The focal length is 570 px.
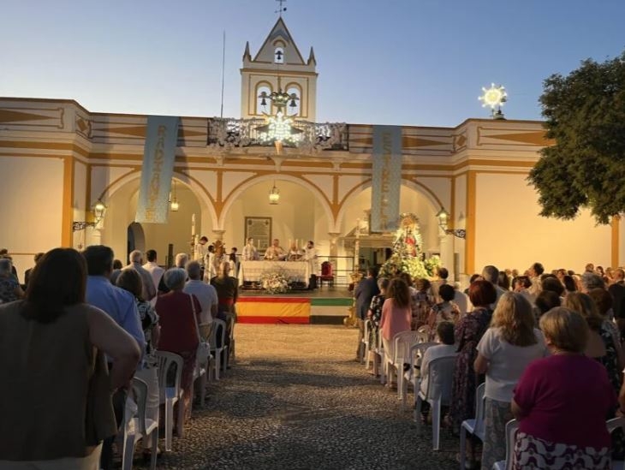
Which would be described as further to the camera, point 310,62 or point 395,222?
point 310,62

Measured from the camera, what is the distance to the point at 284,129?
17.9 meters

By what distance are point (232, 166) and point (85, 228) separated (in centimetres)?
484

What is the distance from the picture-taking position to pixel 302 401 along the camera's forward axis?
251 inches

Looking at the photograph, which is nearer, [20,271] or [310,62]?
[20,271]

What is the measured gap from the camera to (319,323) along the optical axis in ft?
47.3

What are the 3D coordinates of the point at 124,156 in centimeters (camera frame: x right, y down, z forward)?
(-585, -245, 1786)

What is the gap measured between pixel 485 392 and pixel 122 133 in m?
16.3

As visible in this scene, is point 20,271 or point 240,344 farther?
point 20,271

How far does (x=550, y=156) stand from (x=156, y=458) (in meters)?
12.5

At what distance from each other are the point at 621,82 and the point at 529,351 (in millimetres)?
10696

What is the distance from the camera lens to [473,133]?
17.8 meters

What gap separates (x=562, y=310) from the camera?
9.07 ft

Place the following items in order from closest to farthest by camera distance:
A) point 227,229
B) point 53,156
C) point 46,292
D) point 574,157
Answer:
1. point 46,292
2. point 574,157
3. point 53,156
4. point 227,229

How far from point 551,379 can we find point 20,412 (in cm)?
219

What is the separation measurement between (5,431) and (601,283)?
5.07 m

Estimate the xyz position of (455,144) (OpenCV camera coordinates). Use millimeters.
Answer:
(4639, -2953, 18656)

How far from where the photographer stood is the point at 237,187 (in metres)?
18.2

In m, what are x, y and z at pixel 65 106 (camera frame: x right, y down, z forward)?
(-7.17, -3.73, 16.64)

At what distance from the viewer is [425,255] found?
20156 millimetres

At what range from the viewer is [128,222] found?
2033cm

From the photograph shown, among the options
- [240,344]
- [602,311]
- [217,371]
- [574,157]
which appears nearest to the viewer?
[602,311]

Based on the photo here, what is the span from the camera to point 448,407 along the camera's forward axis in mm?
5133
